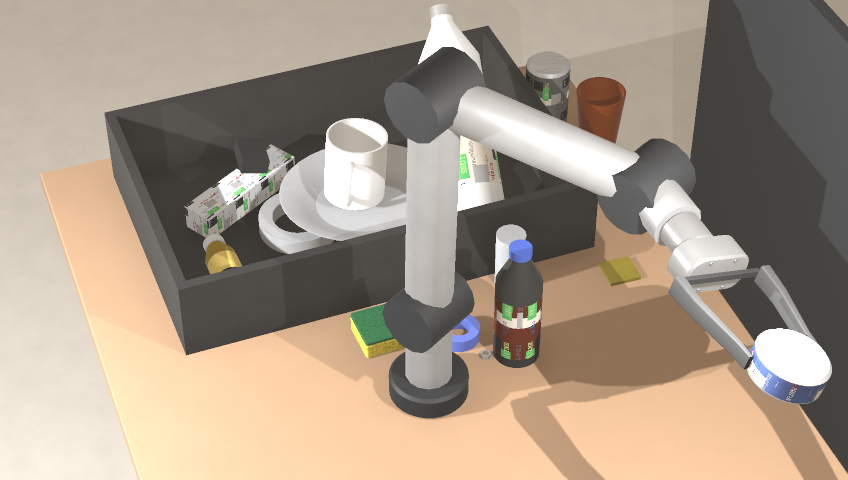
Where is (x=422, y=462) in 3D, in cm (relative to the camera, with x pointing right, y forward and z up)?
(-0.2, 232.6, -28.0)

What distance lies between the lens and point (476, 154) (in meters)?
2.544

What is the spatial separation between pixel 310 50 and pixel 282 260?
1760 mm

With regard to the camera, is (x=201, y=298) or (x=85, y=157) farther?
(x=85, y=157)

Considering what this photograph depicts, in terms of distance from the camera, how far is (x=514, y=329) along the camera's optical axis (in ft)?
7.881

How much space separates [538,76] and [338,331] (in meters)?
0.518

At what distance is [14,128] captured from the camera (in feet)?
12.868

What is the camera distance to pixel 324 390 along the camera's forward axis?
2.420m

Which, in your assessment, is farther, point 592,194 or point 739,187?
point 739,187

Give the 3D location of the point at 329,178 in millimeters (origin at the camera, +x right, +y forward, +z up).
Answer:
(-133, 2605, 87)

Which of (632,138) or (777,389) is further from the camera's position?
(632,138)

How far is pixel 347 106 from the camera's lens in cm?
280.8

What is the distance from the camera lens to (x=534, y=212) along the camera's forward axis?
253.9 centimetres

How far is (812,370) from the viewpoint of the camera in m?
1.915

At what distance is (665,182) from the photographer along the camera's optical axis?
2.086 meters

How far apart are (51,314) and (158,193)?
87.3 centimetres

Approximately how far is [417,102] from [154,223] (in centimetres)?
58.0
